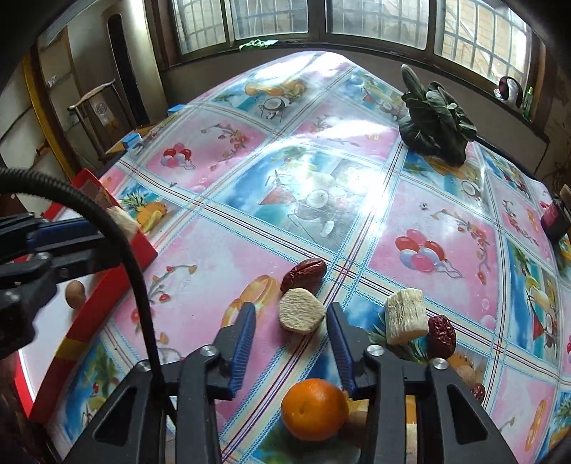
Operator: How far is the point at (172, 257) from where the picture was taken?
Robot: Approximately 16.5 cm.
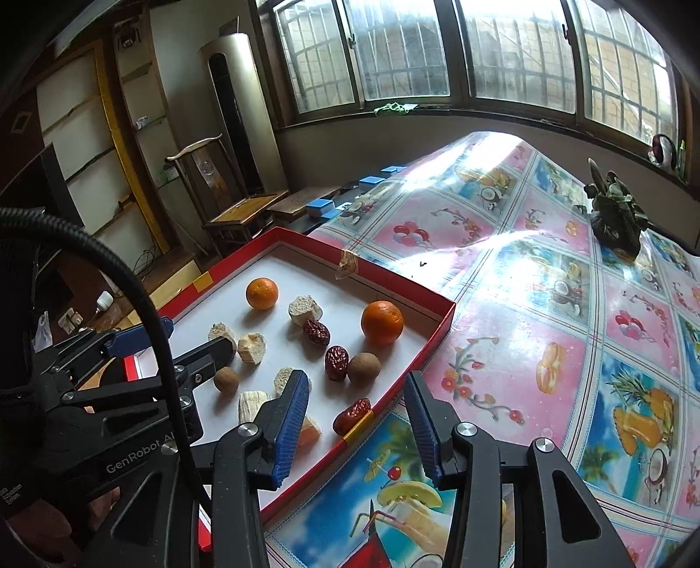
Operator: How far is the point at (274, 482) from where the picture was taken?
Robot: Approximately 6.5 cm.
